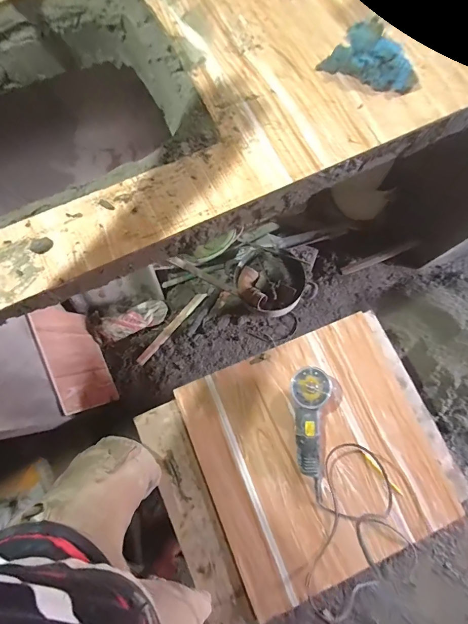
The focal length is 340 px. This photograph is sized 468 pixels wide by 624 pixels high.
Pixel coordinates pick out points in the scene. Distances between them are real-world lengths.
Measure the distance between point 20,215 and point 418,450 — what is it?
1.141m

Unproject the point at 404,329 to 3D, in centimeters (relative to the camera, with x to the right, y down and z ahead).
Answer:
(72.9, 7.7, 142.9)

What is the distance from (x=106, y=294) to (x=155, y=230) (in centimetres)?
107.1

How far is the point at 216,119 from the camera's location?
53.7 centimetres

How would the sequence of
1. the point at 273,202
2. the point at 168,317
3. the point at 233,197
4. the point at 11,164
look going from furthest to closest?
the point at 168,317, the point at 11,164, the point at 273,202, the point at 233,197

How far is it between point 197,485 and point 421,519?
0.634 metres

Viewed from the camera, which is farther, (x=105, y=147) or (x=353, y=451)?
(x=105, y=147)

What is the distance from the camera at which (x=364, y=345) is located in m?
1.053

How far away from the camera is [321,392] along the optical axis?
0.903 metres

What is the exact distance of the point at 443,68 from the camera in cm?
60.1

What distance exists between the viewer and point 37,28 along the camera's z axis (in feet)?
2.037

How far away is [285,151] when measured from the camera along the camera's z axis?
52.8cm

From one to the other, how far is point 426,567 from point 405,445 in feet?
2.360

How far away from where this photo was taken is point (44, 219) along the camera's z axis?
480mm

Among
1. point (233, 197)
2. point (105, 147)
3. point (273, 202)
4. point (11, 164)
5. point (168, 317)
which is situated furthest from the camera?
point (168, 317)

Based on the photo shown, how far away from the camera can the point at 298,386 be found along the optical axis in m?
0.896

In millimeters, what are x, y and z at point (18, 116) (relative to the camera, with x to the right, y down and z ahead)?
(-564, -514, 879)

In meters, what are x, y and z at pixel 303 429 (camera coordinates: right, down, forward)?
(0.189, 0.318, 0.909)

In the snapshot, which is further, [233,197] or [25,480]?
[25,480]

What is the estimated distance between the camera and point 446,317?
1.423m

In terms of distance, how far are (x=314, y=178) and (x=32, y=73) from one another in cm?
60.9

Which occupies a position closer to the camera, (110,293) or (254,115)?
(254,115)

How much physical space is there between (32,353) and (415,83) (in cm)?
108.8
